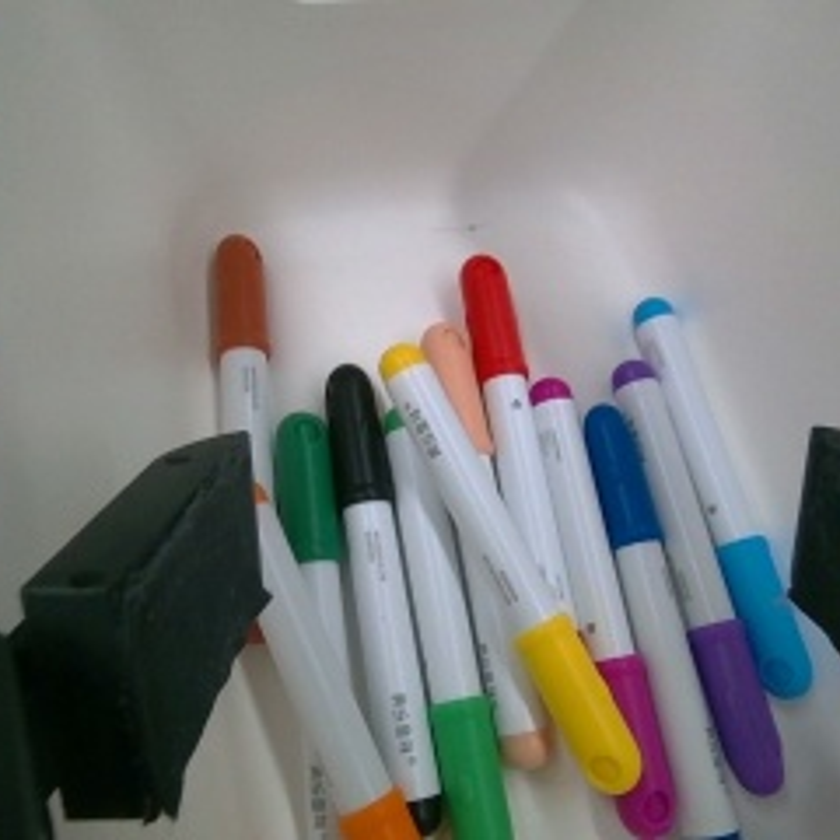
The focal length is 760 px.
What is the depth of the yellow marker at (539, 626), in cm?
20.6
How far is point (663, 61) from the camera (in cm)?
23.1
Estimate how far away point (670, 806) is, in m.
0.20
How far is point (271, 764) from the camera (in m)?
0.21
